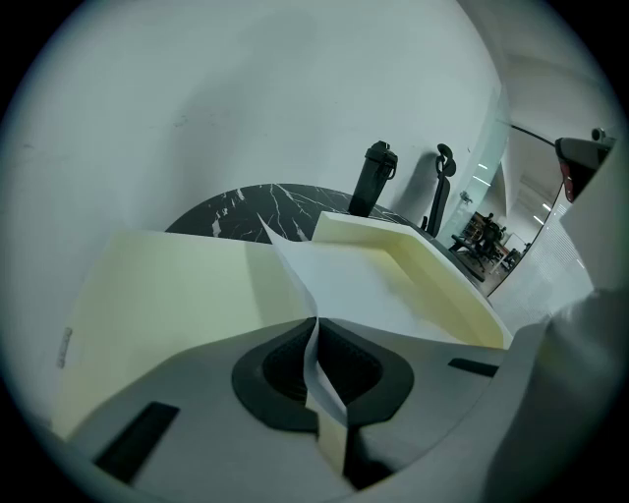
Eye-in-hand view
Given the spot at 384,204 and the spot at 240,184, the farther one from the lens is the spot at 384,204.
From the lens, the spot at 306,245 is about 231 mm away.
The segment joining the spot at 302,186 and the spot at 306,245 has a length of 387 mm.
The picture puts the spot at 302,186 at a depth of 538 mm.
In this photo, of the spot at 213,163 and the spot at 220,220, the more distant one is the spot at 213,163.
